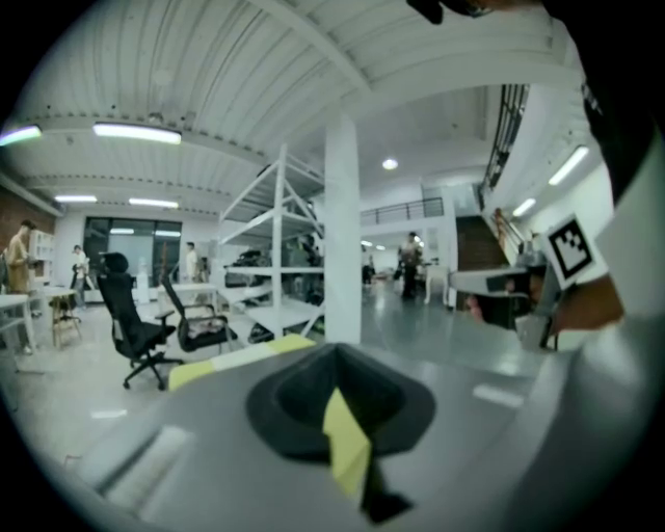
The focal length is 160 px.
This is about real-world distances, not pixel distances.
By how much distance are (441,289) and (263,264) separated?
388.6 centimetres

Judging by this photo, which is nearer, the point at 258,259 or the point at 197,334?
the point at 197,334

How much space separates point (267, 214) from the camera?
109.3cm

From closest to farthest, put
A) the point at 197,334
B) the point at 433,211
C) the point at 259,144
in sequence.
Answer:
the point at 197,334 → the point at 259,144 → the point at 433,211

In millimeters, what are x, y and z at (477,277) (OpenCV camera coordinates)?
(171, 12, 150)

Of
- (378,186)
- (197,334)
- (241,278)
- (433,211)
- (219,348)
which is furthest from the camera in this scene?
(378,186)

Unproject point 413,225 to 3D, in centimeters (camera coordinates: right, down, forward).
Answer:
(345.0, -186.2, 641.5)

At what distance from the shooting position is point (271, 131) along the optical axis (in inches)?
66.21

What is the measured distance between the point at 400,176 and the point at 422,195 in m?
1.540

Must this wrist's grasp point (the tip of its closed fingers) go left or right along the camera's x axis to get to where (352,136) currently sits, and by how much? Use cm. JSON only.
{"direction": "right", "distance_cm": 17.6}

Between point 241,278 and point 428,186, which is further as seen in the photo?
point 428,186

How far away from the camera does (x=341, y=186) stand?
1.247m

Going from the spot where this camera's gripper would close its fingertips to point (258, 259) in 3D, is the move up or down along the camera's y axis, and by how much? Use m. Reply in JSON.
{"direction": "up", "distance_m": 0.169}

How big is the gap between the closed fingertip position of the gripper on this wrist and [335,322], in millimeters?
1237

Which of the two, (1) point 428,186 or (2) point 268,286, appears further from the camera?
(1) point 428,186

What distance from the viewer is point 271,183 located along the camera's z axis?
54.02 inches

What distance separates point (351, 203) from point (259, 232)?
108.5cm

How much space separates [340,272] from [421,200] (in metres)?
6.963

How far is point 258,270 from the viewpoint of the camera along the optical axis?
1168 mm

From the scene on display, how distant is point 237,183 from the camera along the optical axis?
116.60 inches

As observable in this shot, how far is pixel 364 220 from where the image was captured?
7.855 m

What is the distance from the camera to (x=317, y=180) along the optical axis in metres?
1.375

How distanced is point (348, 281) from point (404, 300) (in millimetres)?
2503

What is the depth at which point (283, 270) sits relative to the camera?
3.471ft

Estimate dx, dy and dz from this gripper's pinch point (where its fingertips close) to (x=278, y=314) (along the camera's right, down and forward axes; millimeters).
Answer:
(-396, 268, 911)

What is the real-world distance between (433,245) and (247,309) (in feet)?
22.641

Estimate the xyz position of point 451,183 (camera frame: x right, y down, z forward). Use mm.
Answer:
(4978, -3630, 5325)
